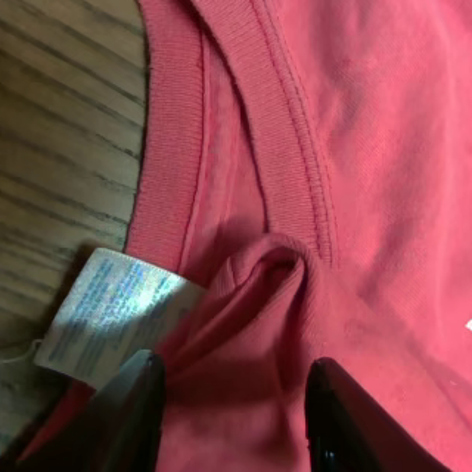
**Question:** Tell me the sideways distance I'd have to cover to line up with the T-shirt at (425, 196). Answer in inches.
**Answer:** 2.3in to the right

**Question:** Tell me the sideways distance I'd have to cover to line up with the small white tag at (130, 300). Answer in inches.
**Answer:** 1.0in to the left

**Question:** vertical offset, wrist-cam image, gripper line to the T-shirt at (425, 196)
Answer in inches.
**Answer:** 0.4in up

